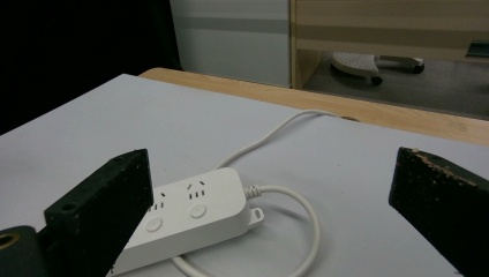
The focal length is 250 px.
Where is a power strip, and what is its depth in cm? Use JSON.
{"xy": [198, 215], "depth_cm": 22.5}
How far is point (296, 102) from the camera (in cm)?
47.9
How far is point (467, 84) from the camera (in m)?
1.526
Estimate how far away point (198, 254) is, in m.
0.242
